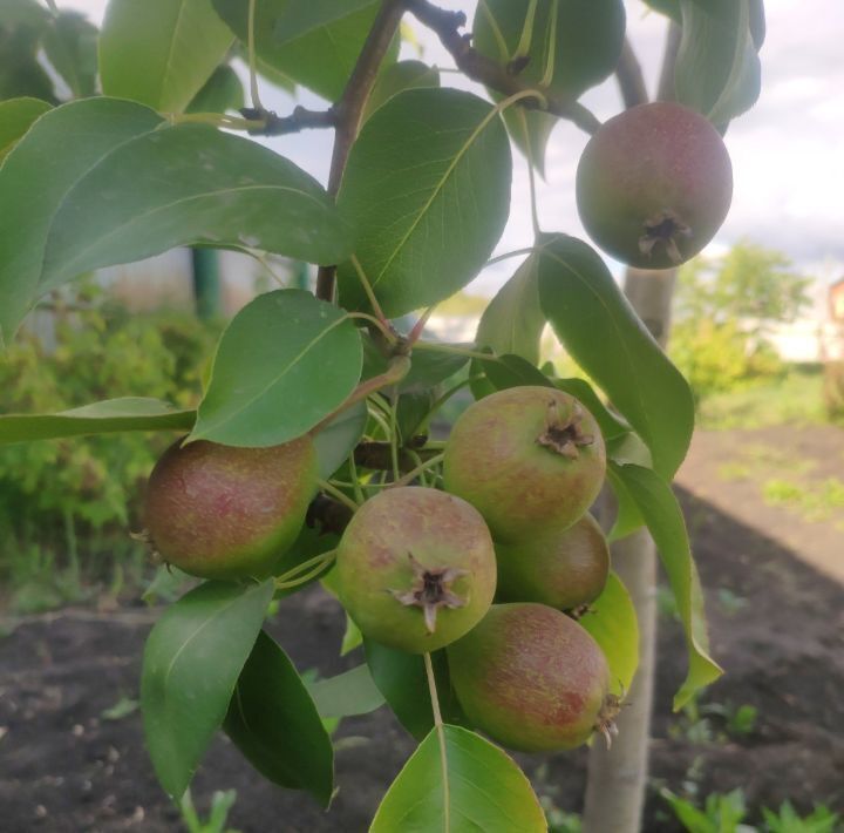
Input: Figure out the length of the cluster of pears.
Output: ~11.8 cm
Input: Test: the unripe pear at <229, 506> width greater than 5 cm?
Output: No
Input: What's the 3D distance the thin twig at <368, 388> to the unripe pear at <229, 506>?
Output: ~5.1 cm
